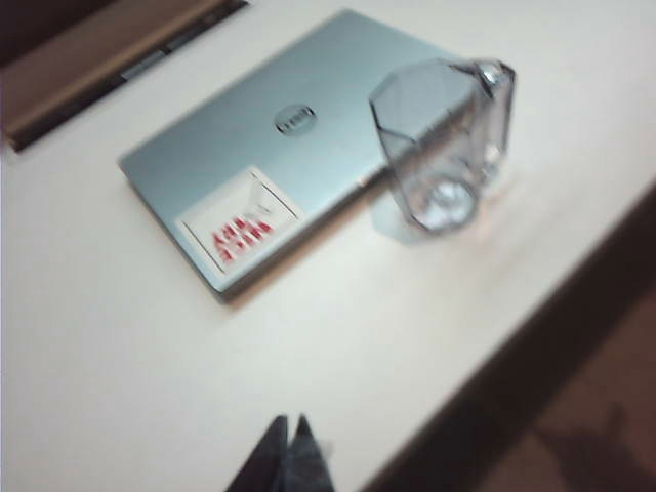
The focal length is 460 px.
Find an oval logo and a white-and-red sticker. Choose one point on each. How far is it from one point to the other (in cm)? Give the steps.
Oval logo: pixel (297, 118), depth ≈ 46.0 cm
White-and-red sticker: pixel (238, 219), depth ≈ 39.9 cm
Difference in the image plane ≈ 11.4 cm
Depth difference = 46.0 − 39.9 = 6.1 cm
Straight-line distance = √(difference in the image plane² + depth difference²) = √(11.4² + 6.1²) = 12.9 cm
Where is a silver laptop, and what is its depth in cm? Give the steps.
Location: (249, 171)
Edge pixels: (169, 233), (416, 40)
Size in the image = √((416 − 169)² + (233 − 40)²) = 313 px
Real size ≈ 31.9 cm
Distance from the camera = focal length × real size ÷ size in the image = 460 × 31.9 ÷ 313 = 46.9 cm
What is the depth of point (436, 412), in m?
0.294
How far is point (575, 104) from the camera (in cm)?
41.7
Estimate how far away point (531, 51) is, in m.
0.471
